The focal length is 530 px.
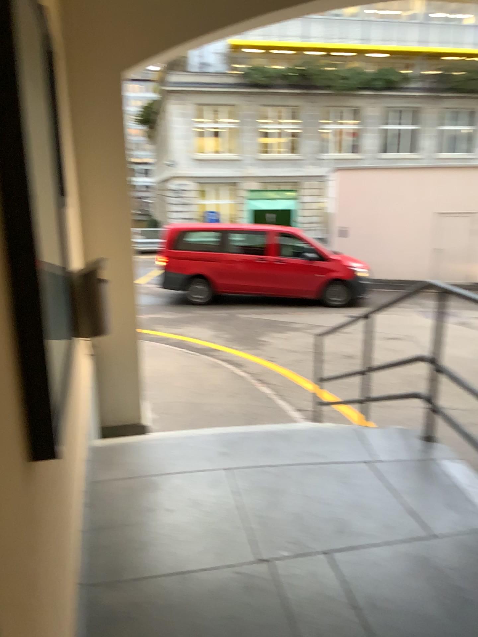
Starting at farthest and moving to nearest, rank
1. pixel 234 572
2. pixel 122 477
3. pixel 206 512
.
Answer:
pixel 122 477 > pixel 206 512 > pixel 234 572

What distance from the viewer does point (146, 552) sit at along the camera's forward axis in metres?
2.15

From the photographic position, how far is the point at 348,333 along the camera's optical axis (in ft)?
14.9

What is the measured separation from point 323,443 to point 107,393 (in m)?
2.44

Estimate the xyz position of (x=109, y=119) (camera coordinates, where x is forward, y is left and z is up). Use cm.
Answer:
(439, 107, 160)

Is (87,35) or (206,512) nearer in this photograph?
(206,512)

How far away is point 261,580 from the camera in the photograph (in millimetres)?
1991

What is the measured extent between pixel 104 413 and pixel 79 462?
3101 mm

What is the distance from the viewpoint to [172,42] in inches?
169

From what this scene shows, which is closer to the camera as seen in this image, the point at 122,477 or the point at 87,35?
the point at 122,477

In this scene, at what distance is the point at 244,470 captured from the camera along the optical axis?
2.78 m

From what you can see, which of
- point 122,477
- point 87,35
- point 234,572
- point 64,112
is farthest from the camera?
point 87,35

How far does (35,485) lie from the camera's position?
1046 millimetres

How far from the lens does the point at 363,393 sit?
4.11 meters

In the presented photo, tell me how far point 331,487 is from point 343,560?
526mm

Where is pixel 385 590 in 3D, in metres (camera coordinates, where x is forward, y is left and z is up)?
(1.94, -0.54, -1.02)

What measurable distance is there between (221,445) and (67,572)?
1.63 m

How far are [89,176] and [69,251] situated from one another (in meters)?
1.63

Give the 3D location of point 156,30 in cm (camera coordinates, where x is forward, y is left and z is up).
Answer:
(430, 66, 230)

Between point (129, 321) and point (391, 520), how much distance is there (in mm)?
3172

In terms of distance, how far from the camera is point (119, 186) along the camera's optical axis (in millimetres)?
4566

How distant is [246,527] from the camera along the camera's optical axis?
231 cm
